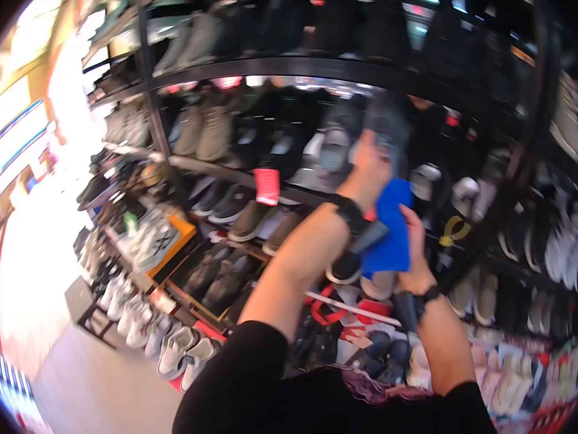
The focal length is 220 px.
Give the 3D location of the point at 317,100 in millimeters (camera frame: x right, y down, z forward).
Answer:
(87, -361, 616)

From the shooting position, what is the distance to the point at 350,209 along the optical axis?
1.090ft

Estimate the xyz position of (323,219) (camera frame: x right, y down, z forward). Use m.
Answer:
(0.051, 0.003, 0.329)

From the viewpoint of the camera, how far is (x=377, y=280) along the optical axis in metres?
0.593

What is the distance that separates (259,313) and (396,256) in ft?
0.792

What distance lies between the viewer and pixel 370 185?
360mm

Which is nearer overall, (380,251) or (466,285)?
(380,251)

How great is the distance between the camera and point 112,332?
1041mm

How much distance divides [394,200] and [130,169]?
130.9cm

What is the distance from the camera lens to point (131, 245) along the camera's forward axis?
2.730ft

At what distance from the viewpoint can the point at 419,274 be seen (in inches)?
12.72

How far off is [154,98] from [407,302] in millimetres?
915

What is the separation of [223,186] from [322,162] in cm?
46.8

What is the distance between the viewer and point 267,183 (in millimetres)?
542

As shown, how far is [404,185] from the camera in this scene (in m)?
0.380

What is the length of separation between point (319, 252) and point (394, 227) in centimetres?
15.4

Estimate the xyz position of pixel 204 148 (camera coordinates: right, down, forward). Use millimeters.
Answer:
(-268, -219, 647)

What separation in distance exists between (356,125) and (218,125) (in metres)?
0.405

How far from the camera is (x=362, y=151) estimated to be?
386 millimetres
